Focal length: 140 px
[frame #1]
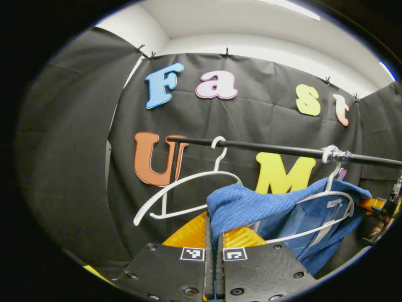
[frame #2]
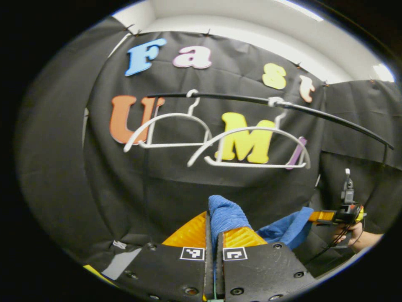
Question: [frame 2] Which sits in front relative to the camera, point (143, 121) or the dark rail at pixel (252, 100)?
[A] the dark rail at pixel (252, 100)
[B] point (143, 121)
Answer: [A] the dark rail at pixel (252, 100)

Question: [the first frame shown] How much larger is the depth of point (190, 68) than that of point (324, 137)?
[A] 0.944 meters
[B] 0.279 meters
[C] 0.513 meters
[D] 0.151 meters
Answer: [D] 0.151 meters

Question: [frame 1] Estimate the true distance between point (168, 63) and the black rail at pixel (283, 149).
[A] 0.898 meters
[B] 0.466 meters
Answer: [A] 0.898 meters

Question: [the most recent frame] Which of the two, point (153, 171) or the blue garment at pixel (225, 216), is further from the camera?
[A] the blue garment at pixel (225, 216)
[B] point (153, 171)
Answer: [B] point (153, 171)

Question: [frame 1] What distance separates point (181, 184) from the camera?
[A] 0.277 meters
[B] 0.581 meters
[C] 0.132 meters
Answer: [B] 0.581 meters

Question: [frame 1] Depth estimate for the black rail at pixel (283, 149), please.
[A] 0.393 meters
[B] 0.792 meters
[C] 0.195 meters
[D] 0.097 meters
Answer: [C] 0.195 meters

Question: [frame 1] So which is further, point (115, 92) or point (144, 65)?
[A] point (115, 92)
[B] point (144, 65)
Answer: [B] point (144, 65)

